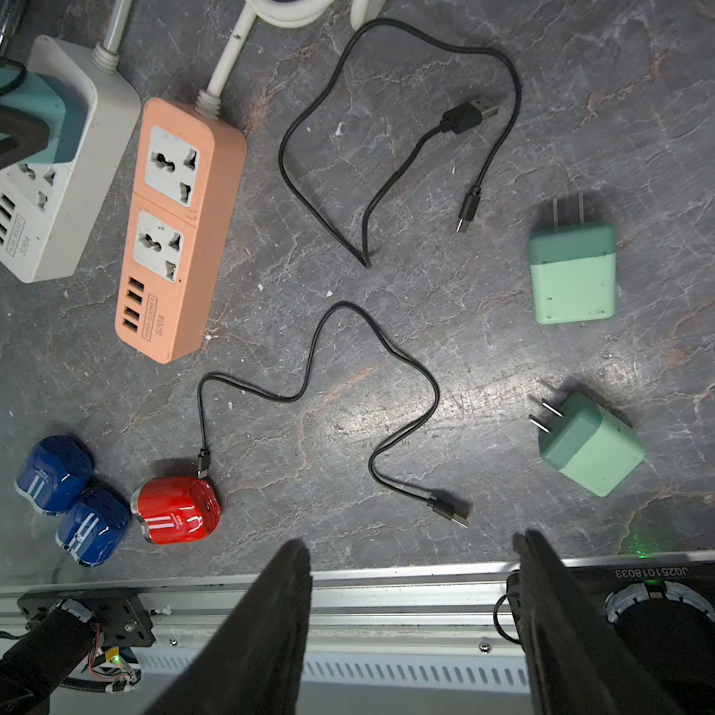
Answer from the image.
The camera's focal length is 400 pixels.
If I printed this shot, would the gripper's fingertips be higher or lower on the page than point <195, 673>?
higher

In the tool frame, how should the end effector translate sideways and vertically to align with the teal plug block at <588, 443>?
right by 4.0 inches; down by 2.5 inches

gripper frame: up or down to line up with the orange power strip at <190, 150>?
up

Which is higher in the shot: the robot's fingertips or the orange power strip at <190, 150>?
the orange power strip at <190, 150>

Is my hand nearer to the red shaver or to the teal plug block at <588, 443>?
closer: the teal plug block

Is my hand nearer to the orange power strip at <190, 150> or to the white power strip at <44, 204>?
closer: the orange power strip

